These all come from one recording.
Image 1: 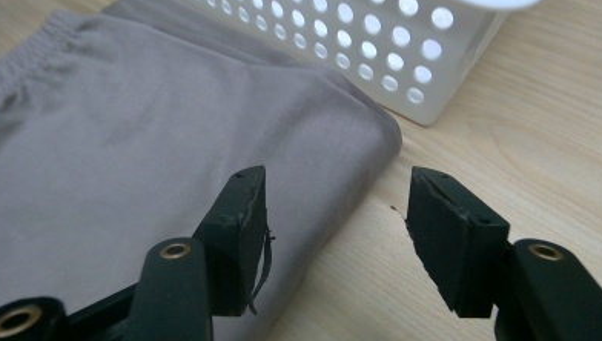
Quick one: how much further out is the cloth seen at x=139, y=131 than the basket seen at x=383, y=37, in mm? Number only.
25

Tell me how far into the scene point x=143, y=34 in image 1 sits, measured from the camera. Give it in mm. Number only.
201

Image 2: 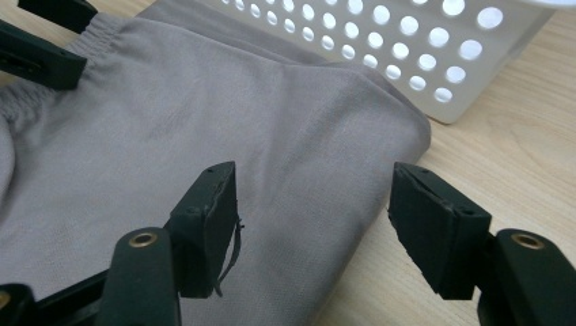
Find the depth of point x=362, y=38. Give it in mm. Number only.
163

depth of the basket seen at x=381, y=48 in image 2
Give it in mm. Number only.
160

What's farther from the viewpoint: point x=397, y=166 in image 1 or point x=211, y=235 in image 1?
point x=397, y=166 in image 1

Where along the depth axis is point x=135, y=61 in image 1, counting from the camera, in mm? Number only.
197

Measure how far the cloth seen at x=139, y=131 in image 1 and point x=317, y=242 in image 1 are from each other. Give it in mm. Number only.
114

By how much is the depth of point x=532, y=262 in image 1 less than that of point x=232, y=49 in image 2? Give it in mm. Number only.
119

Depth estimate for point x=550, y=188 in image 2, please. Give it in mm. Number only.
155

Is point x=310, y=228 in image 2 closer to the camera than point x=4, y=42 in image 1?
yes

